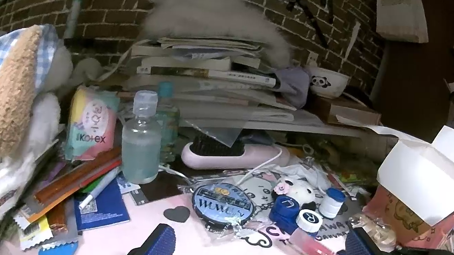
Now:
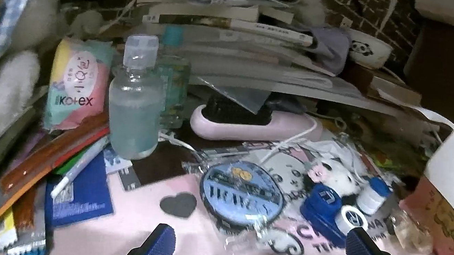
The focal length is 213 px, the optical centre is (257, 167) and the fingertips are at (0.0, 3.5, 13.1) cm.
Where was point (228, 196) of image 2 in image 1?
[212, 205]
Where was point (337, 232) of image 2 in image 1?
[299, 229]
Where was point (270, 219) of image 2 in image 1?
[243, 219]
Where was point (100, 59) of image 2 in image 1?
[110, 106]
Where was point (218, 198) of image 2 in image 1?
[205, 207]
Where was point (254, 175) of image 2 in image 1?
[231, 192]
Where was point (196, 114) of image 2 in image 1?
[185, 150]
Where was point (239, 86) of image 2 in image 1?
[217, 126]
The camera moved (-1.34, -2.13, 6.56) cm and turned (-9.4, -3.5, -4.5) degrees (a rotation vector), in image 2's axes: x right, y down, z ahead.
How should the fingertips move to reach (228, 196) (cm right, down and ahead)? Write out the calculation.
In image 1: (212, 205)
Lens distortion: small
Corrected for the turn = (212, 205) rotated by (9.4, 3.5, 4.5) degrees = (225, 166)
Parallax in y = 166 - 196 = -30 px
Pixels from centre = 166 - 167 = -1 px
Depth = (focal length * move down - pixels from centre * move ahead) / parallax = (213 * (-2.13) - (-1) * 6.56) / (-30) = (-453.69 - (-6.56)) / (-30) = -447.13 / (-30) = 14.9 cm
Right of the camera = (x - centre x) * depth / focal length = (228 - 257) * 14.9 / 213 = -2.0 cm
Down from the camera = (y - centre y) * depth / focal length = (196 - 167) * 14.9 / 213 = 2.0 cm
Offset = (right, down, depth) - fingertips = (-2.0, 2.0, 14.9) - (0.0, 3.5, 13.1) = (-2.0, -1.5, 1.8) cm
Between the fingers? no
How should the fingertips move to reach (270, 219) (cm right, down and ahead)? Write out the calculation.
In image 1: (243, 219)
Lens distortion: small
Corrected for the turn = (243, 219) rotated by (9.4, 3.5, 4.5) degrees = (254, 182)
Parallax in y = 182 - 219 = -37 px
Pixels from centre = 182 - 167 = 15 px
Depth = (focal length * move down - pixels from centre * move ahead) / parallax = (213 * (-2.13) - 15 * 6.56) / (-37) = (-453.69 - 98.4) / (-37) = -552.09 / (-37) = 14.9 cm
Right of the camera = (x - centre x) * depth / focal length = (270 - 257) * 14.9 / 213 = 0.9 cm
Down from the camera = (y - centre y) * depth / focal length = (219 - 167) * 14.9 / 213 = 3.6 cm
Offset = (right, down, depth) - fingertips = (0.9, 3.6, 14.9) - (0.0, 3.5, 13.1) = (0.9, 0.1, 1.8) cm
Between the fingers? no
